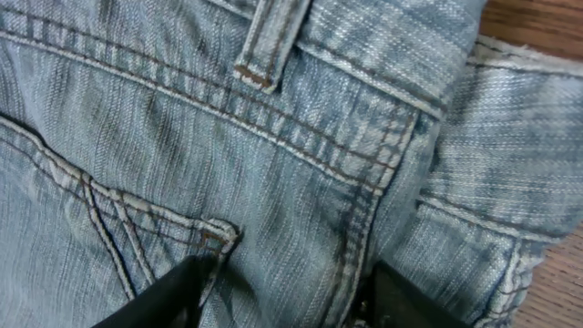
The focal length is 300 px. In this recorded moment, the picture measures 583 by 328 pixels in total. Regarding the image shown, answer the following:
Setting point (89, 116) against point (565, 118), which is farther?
point (89, 116)

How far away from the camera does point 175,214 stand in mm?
94

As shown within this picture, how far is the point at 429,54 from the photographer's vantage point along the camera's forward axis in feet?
0.21

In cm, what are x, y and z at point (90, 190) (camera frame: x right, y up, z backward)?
(-6.6, -0.9, -9.8)

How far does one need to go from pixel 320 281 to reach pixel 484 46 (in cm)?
7.4

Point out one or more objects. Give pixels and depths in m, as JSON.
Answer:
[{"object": "denim", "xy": [272, 137], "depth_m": 0.079}]

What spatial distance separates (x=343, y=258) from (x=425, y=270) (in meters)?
0.02

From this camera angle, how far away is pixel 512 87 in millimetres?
69

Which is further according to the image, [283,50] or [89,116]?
[89,116]

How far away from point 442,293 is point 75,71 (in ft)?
0.42

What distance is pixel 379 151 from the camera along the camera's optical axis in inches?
2.82

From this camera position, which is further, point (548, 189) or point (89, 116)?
point (89, 116)

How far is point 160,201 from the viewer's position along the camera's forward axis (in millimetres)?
94

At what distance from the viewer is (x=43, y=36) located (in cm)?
9.2

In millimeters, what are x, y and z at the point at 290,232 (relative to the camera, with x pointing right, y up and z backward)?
(0, -19, -82)

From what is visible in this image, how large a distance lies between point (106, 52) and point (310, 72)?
6.3cm

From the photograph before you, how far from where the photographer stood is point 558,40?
77mm

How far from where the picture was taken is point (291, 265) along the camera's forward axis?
8.3 cm
